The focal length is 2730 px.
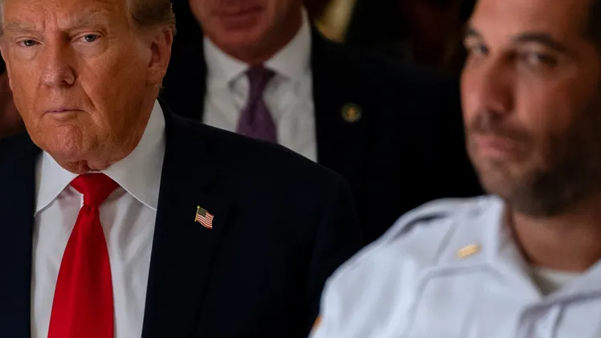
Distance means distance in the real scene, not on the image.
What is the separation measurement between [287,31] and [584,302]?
309 cm

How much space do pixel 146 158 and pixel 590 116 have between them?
4.69 ft

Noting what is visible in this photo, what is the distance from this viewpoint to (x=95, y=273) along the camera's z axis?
481 cm

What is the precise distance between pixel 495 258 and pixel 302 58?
2963 mm

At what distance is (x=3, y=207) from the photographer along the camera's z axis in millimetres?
4924

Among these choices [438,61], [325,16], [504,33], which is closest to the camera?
[504,33]

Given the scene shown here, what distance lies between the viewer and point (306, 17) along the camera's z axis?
6905mm

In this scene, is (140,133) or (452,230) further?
(140,133)

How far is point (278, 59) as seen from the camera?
264 inches

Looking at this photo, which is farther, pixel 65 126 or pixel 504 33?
pixel 65 126

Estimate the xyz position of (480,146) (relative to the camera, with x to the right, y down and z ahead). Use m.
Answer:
(0.24, -0.03, 3.69)

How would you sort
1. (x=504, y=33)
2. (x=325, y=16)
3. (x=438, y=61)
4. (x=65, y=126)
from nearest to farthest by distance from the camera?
(x=504, y=33) < (x=65, y=126) < (x=438, y=61) < (x=325, y=16)

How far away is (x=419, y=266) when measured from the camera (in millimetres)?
4001

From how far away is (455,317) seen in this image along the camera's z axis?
3889mm

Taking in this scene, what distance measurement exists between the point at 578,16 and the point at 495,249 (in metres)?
0.38

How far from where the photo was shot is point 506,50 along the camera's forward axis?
12.1 feet

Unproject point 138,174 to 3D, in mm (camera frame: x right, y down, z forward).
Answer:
(-294, 10, 4945)

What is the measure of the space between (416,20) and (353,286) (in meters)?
4.75

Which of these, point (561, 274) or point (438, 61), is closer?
point (561, 274)

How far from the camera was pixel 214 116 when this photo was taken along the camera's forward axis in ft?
22.0

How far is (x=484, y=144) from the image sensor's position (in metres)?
3.68

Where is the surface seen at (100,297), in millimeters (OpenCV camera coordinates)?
(-352, 227, 4806)

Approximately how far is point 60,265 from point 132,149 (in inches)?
9.9
